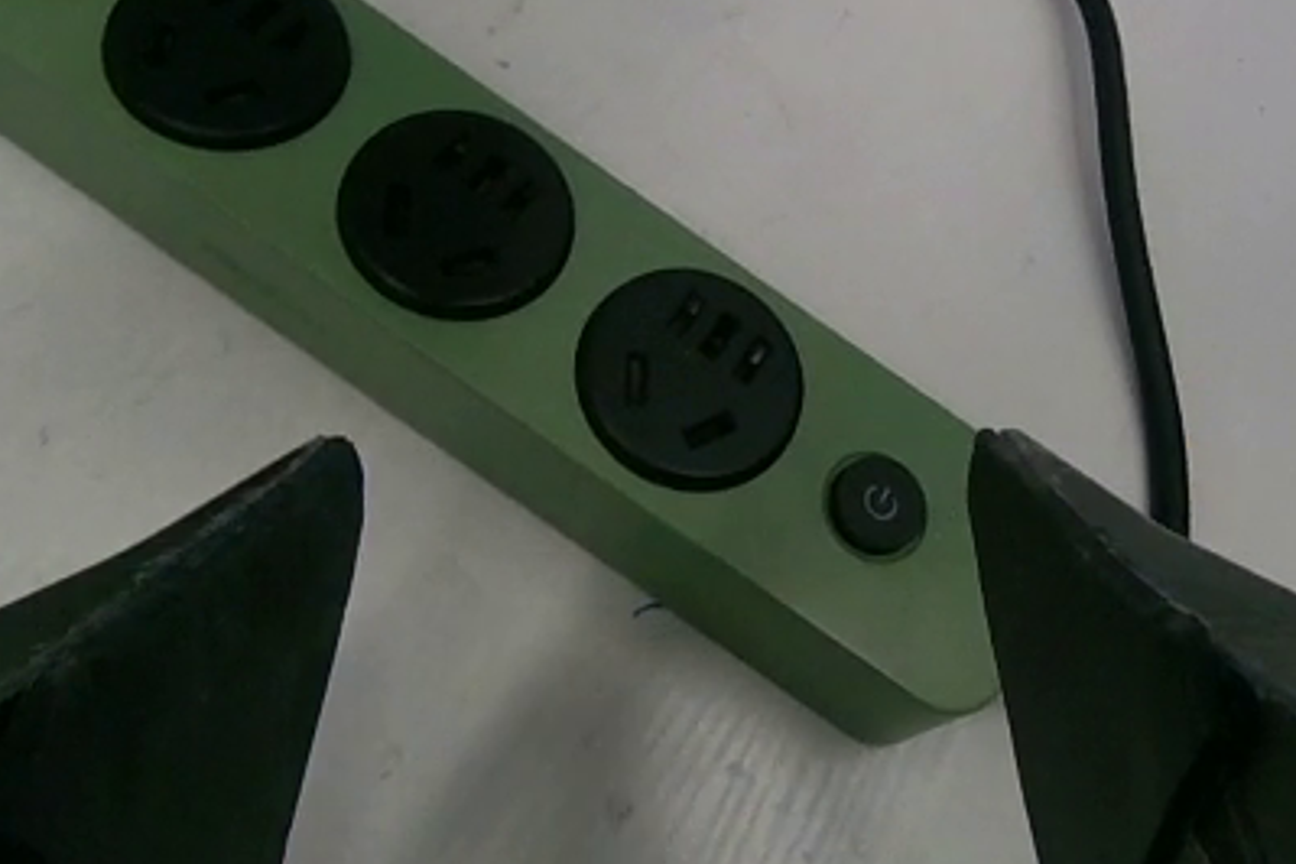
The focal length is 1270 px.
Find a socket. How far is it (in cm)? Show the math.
Position in the image: (881, 644)
Opposite edges: (269, 323), (451, 66)
Size in pixels = sqrt((451 - 269)**2 + (323 - 66)**2) = 315 px
Physical size ~ 5.1 cm
Distance from the camera = focal length * physical size / size in pixels = 1270 * 5.1 / 315 = 20.6 cm
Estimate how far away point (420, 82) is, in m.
0.21
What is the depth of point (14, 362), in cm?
19.6
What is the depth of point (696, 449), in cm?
19.1
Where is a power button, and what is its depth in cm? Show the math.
Position in the image: (872, 498)
Opposite edges: (876, 456), (876, 557)
Size in pixels = 557 - 456 = 101 px
Physical size ~ 1.6 cm
Distance from the camera = focal length * physical size / size in pixels = 1270 * 1.6 / 101 = 20.1 cm
